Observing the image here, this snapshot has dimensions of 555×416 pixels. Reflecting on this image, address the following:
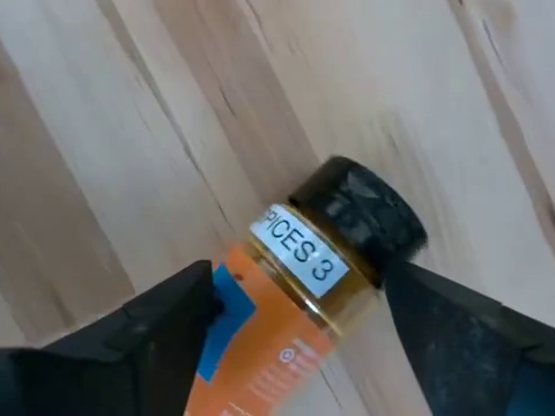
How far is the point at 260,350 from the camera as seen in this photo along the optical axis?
3.82 inches

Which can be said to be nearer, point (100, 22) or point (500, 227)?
point (100, 22)

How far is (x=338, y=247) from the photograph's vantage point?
3.94 inches

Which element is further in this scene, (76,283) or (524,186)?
(524,186)

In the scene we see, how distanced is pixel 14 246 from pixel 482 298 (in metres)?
0.151

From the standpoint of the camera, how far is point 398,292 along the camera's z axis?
0.099 metres

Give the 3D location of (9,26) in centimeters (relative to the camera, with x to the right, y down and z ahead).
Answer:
(-9.9, -6.8, 13.5)

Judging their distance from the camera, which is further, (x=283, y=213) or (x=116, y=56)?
(x=116, y=56)

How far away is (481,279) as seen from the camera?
16.0cm

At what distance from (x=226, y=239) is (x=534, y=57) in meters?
0.155

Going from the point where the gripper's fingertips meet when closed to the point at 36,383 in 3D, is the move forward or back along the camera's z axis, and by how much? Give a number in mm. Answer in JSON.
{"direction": "back", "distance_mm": 74}

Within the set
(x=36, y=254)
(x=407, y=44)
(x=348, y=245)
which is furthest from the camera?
(x=407, y=44)

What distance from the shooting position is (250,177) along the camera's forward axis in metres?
0.147

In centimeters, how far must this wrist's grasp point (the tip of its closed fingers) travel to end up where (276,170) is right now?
5.3

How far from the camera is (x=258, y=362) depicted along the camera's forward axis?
0.319 ft

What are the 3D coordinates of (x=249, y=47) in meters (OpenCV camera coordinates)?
(-0.011, -0.063, 0.148)

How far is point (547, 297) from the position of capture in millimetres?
164

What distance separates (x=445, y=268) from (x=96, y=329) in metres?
0.139

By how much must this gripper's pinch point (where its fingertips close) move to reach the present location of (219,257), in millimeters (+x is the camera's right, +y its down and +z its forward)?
(-30, -1, 35)

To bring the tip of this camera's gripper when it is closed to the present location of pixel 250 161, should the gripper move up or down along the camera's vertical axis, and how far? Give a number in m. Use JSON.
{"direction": "up", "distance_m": 0.038}

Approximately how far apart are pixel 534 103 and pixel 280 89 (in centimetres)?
11.2

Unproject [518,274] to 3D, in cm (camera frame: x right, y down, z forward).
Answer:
(10.4, 2.9, 16.2)

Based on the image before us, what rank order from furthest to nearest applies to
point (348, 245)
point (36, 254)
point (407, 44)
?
point (407, 44) > point (36, 254) > point (348, 245)

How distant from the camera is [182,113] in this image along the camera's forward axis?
0.144 meters

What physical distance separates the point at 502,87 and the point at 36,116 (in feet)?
0.621

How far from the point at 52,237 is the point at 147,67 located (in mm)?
74

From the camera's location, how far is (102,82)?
0.140m
